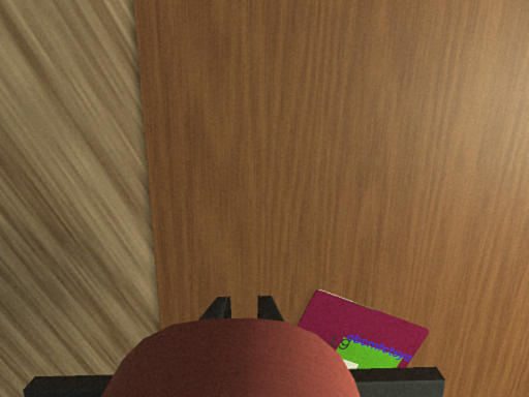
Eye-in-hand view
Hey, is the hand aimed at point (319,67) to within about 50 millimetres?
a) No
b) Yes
a) No
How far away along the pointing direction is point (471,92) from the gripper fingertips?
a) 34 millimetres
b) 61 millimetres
b) 61 millimetres
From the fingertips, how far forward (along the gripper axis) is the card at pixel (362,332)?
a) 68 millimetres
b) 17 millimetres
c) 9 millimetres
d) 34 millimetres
a) 68 millimetres
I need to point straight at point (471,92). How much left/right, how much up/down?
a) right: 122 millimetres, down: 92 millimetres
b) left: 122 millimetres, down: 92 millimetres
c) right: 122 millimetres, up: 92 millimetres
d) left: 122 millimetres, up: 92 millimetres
c) right: 122 millimetres, up: 92 millimetres
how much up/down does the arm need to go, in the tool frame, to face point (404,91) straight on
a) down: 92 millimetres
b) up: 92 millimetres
b) up: 92 millimetres
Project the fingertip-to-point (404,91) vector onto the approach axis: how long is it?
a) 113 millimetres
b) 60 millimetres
b) 60 millimetres
